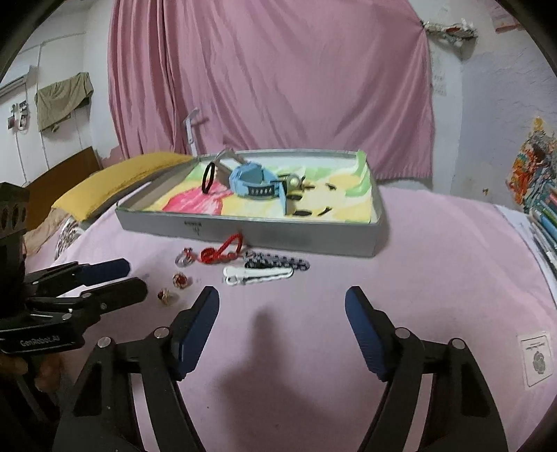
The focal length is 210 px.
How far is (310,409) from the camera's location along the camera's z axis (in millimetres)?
90

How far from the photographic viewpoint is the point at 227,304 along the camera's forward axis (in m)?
0.159

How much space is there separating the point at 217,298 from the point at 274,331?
50 mm

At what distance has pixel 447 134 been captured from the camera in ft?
2.784

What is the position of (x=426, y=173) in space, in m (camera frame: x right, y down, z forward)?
(0.862, -0.363, 1.011)

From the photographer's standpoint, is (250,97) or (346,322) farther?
(250,97)

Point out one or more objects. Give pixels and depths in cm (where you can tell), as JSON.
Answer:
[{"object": "yellow pillow", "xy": [115, 181], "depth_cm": 57.6}, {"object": "pink curtain", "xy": [272, 80], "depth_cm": 100.7}, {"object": "white clip", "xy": [258, 275], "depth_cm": 17.7}, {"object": "small card", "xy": [536, 358]}]

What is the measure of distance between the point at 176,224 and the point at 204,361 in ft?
0.504

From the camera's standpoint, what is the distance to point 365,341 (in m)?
0.080

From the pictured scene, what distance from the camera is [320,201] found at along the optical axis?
10.84 inches

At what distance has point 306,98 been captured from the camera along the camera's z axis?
1.028 m

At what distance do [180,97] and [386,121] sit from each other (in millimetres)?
1341

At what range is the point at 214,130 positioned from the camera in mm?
1277

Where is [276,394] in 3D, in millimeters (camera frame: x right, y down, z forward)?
(-2, 93, 100)

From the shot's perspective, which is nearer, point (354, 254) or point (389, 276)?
point (389, 276)

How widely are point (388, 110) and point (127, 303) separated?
1.274 m

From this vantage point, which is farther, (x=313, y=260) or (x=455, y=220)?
(x=455, y=220)

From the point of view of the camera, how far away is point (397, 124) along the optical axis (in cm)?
92.5
